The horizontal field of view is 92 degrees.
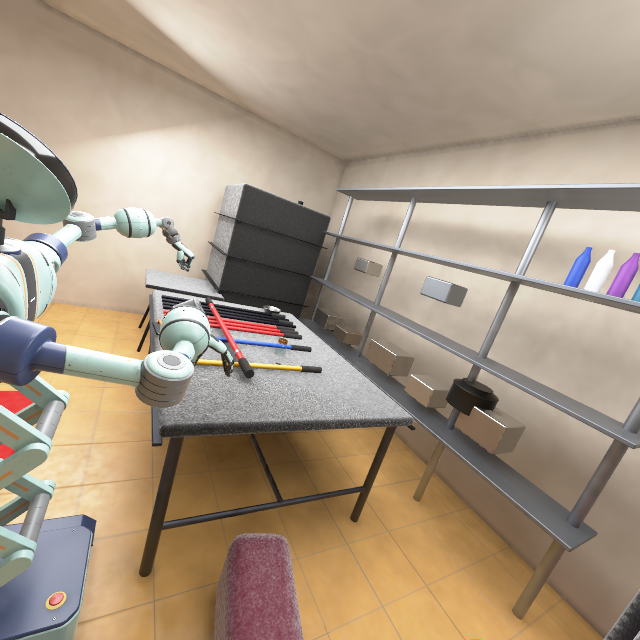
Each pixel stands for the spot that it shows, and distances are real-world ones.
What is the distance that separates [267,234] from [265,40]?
1.469 metres

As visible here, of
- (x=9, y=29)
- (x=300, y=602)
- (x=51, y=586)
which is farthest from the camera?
(x=9, y=29)

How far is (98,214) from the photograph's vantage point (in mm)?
3208

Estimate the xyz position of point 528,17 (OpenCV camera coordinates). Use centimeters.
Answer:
(90.9, -131.8, 134.6)

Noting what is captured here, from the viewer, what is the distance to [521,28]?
4.621ft

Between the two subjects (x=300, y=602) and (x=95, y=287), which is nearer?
(x=300, y=602)

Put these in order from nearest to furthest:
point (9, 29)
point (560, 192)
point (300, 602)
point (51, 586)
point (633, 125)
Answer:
point (51, 586) → point (300, 602) → point (560, 192) → point (633, 125) → point (9, 29)

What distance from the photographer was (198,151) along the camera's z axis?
3421mm

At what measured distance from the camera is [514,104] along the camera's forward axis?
6.380ft

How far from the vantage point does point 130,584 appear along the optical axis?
45.93 inches

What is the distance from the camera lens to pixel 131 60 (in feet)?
9.607

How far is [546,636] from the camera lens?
1.471 meters

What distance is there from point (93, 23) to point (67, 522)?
3.764m

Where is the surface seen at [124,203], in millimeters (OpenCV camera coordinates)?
(-2075, -1236, 3277)

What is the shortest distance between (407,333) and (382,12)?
221.4cm

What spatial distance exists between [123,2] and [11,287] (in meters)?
2.851

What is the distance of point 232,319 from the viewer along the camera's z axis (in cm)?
224.3

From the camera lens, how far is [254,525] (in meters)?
1.553

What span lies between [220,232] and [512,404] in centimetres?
314.9

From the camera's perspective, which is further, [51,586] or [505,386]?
[505,386]

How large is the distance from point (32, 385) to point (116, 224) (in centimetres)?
67.6

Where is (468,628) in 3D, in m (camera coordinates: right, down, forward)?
(0.671, 1.393, 1.395)
